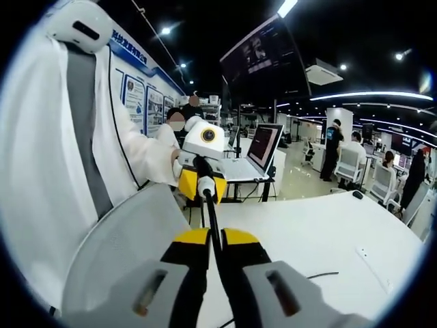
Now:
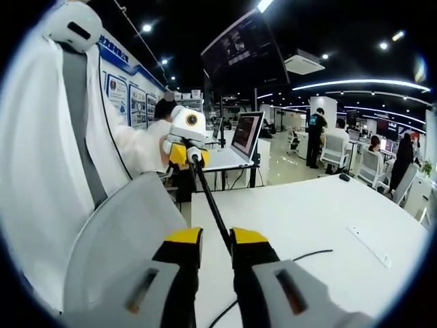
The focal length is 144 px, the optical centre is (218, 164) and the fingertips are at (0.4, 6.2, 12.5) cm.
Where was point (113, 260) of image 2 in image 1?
[115, 270]
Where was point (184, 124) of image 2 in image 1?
[199, 140]
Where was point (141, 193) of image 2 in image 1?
[149, 206]
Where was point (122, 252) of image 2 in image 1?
[126, 263]
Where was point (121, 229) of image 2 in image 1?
[125, 241]
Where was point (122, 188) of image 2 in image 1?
[129, 199]
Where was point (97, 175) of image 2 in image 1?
[103, 183]
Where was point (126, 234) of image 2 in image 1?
[132, 247]
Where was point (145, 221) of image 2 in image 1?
[152, 234]
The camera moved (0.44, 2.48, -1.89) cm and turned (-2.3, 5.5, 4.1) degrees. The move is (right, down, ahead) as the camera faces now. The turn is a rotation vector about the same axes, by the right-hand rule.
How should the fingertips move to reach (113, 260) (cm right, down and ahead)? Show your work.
Same point in image 1: (115, 270)
Lens distortion: too large to triangulate
Depth by eye ~ 15.1 cm
Right of the camera ~ -17.9 cm
Down from the camera ~ 16.2 cm
From the fingertips = (right, down, depth) - fingertips = (-17.9, 16.2, 15.1) - (0.4, 6.2, 12.5) = (-18.3, 10.0, 2.6) cm
Between the fingers? no
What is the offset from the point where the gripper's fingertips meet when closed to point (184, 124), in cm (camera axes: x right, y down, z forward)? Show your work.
Same point in image 1: (199, 140)
Lens distortion: too large to triangulate
Depth by eye ~ 26.6 cm
Right of the camera ~ -6.7 cm
Down from the camera ~ -7.7 cm
From the fingertips = (right, down, depth) - fingertips = (-6.7, -7.7, 26.6) - (0.4, 6.2, 12.5) = (-7.1, -13.9, 14.1) cm
Between the fingers? no
